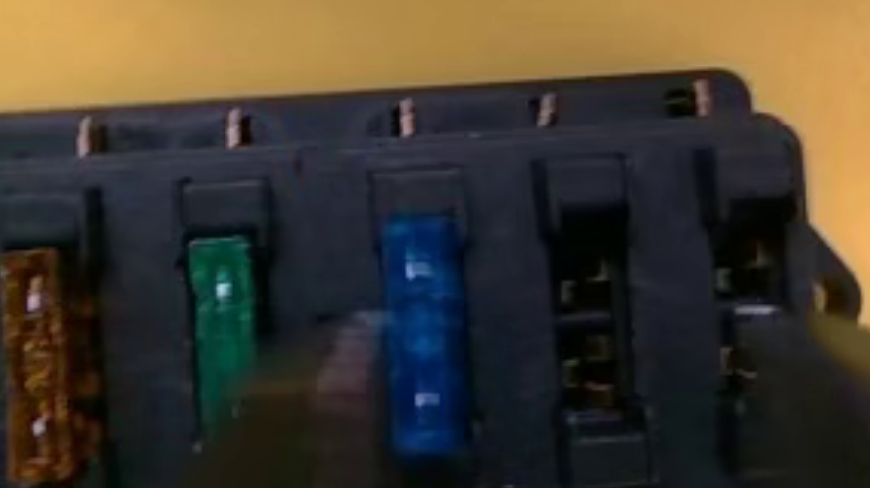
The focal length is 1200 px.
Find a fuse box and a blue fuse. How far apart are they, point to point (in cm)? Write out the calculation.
Fuse box: at (47, 291), depth ~ 10.8 cm
Blue fuse: at (425, 346), depth ~ 10.9 cm
Offset in the image plane ~ 3.5 cm
Depth offset = 10.9 - 10.8 = 0.1 cm
Total distance = sqrt(offset in the image plane**2 + depth offset**2) = sqrt(3.5**2 + 0.1**2) = 3.5 cm
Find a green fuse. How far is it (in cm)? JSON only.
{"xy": [215, 260], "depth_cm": 10.9}
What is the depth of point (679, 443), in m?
0.11
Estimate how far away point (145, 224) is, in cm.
11.1
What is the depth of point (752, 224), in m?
0.12
